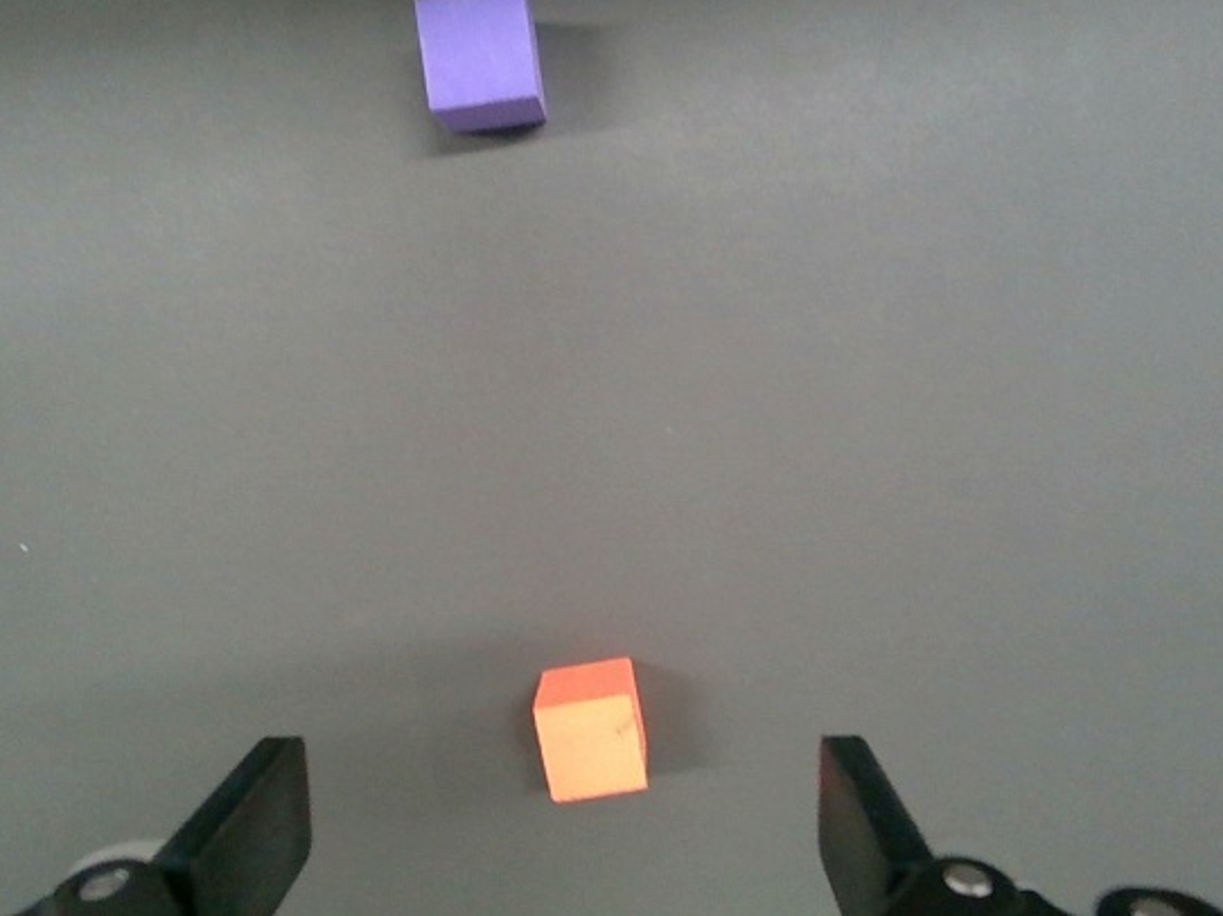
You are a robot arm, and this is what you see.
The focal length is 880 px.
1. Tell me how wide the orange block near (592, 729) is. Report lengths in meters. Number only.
0.066
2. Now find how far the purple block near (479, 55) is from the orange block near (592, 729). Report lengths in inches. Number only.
15.8
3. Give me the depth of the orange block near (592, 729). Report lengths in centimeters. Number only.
54.0
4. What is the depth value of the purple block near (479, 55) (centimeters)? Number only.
48.6
